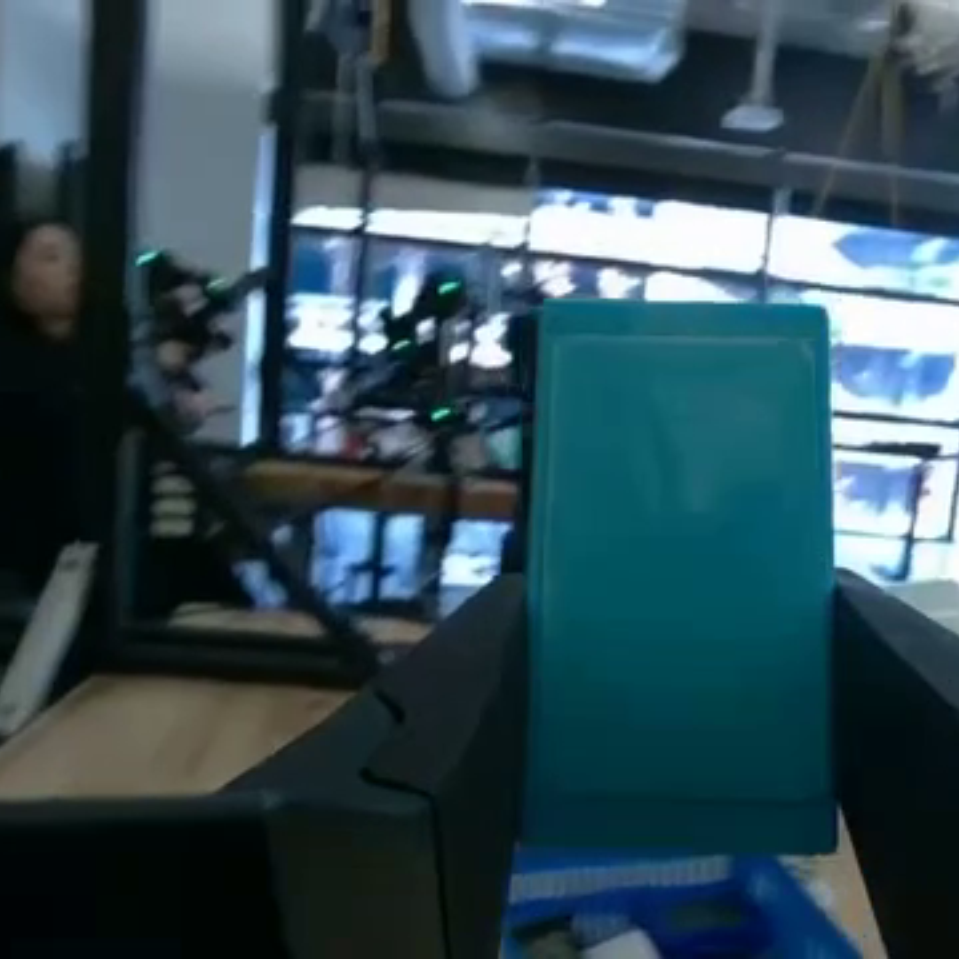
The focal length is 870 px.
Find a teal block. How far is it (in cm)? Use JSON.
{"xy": [680, 483], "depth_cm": 10.0}
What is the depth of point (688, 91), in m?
4.180
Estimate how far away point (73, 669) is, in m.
0.677
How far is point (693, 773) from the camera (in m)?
0.095
